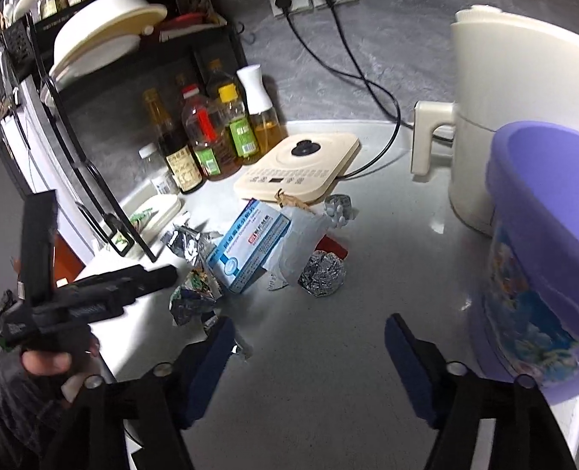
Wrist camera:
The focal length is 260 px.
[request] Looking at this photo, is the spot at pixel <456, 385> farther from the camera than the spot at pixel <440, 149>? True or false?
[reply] False.
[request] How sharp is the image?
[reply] The countertop items are mostly in focus, while the black gripper at the left is blurry.
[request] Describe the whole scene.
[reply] A grey countertop holds a pile of crumpled wrappers and a blue and white packet near its middle. Behind them are several bottles, a flat cream-coloured object with a black knob and a black cable, with a rack of bowls at the left and a white container and a purple bin at the right. Black gripper jaws reach in from the bottom, and a hand is visible by another black gripper at the left.
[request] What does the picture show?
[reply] A cluttered grey countertop with crumpled wrappers and other litter in the middle, surrounded by bottles, a dish rack and large containers, with black gripper jaws at the bottom edge.
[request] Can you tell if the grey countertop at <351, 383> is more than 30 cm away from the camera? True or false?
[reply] False.
